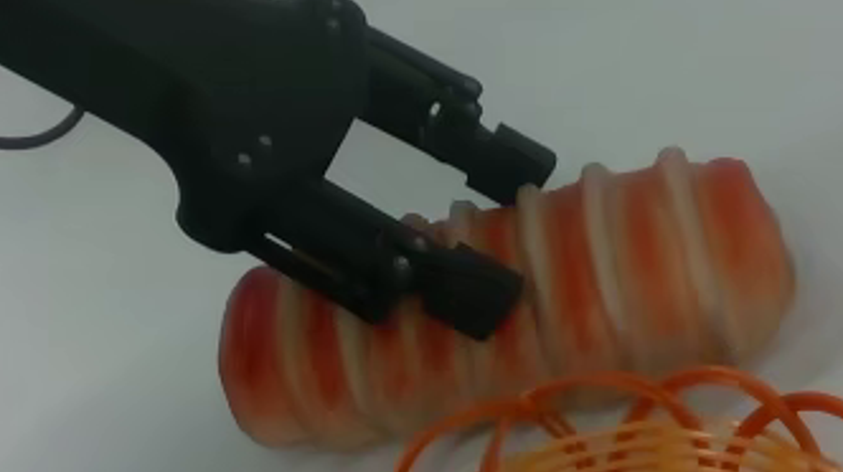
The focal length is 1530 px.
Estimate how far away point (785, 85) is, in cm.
45.2
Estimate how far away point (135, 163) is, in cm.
55.0
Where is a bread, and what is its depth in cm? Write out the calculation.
Location: (656, 252)
Opposite edges: (218, 369), (785, 239)
Apparent size = sqrt((785 - 218)^2 + (369 - 239)^2) = 582 px
True size ≈ 14.9 cm
Distance = focal length * true size / apparent size = 1530 * 14.9 / 582 = 39.2 cm
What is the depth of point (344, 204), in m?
0.350
